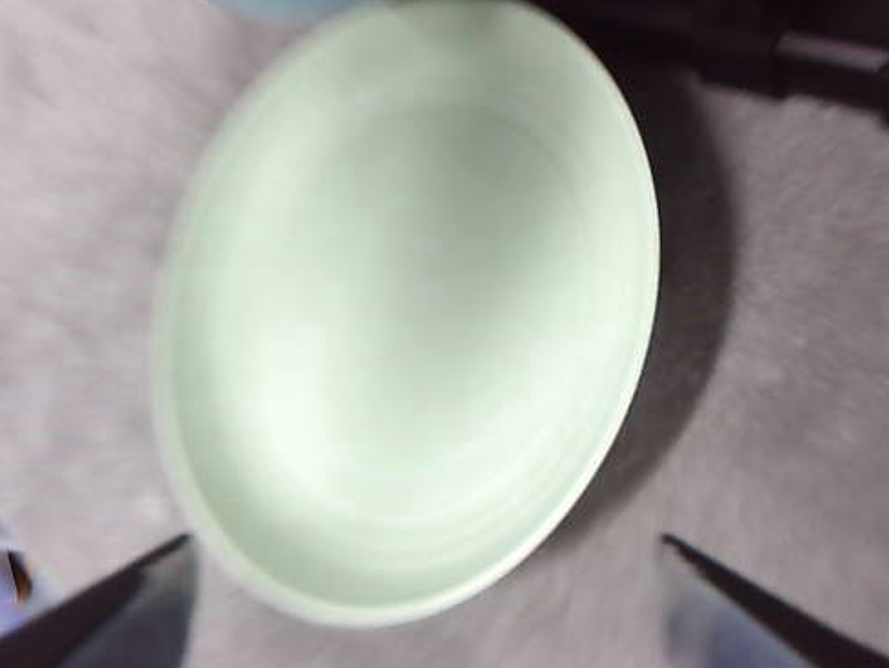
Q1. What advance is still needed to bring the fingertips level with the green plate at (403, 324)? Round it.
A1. 16 centimeters

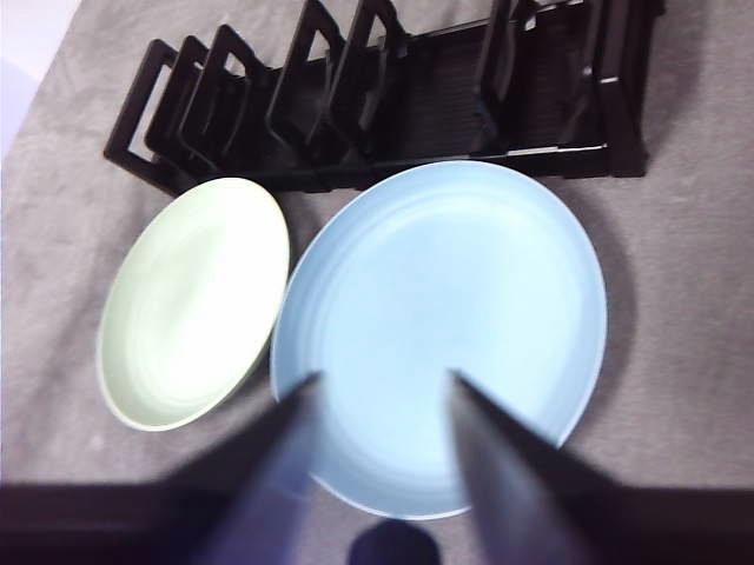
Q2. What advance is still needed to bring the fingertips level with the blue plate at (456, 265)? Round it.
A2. 19 centimeters

